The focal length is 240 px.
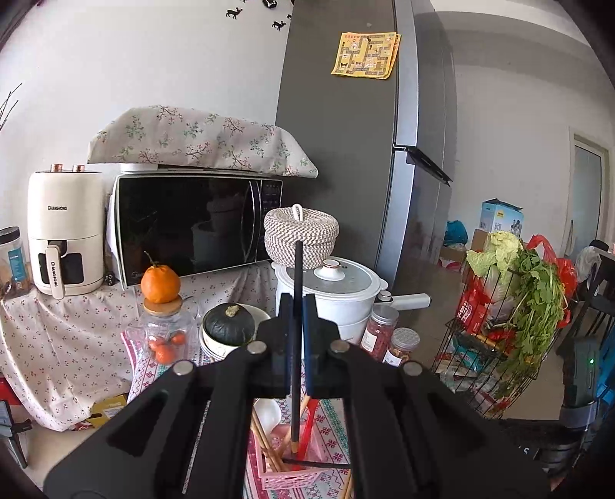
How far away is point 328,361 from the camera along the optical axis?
2.92 inches

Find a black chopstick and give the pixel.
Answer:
[296,346]

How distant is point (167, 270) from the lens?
0.39 meters

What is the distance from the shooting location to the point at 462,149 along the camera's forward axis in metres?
2.08

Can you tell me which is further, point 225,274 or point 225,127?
point 225,274

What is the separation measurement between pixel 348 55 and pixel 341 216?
0.57 m

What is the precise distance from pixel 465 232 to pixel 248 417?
2835mm

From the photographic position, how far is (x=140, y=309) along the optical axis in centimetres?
48.1

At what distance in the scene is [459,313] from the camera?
453 mm

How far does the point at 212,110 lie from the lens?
74.4cm

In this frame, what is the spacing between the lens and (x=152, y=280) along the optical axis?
36.3 cm

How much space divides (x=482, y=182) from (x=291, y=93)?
94.12 inches

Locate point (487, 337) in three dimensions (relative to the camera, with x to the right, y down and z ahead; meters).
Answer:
(0.431, 0.219, 0.370)

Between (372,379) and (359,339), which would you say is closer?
(372,379)

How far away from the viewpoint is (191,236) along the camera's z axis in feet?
1.70

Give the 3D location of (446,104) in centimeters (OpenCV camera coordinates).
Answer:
(65.8, -60.7, 75.9)

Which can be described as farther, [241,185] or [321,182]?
[321,182]

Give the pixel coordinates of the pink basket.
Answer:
(292, 474)

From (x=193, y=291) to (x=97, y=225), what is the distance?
312mm
